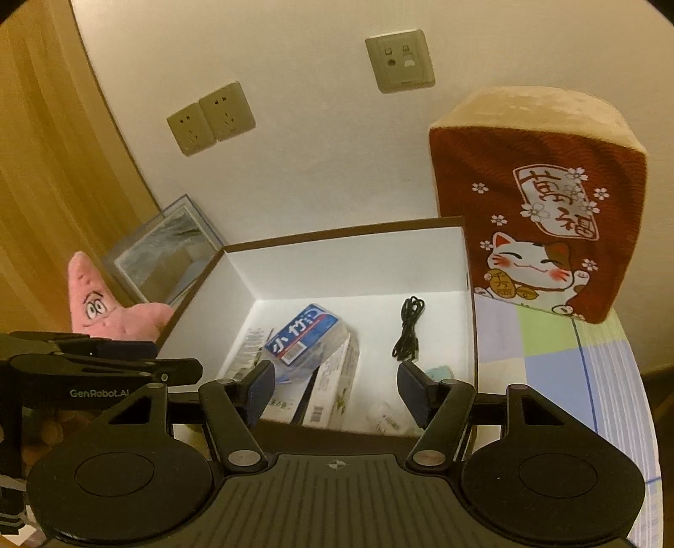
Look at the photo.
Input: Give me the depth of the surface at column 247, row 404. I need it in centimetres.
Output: 9.6 centimetres.
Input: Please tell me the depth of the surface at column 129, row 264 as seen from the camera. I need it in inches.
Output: 19.7 inches.
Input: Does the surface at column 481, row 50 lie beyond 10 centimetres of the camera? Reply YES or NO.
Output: YES.
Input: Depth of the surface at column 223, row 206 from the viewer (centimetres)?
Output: 59.1 centimetres.
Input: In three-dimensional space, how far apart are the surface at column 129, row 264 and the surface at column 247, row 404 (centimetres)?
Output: 54.8 centimetres.
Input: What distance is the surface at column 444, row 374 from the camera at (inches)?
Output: 12.8 inches.
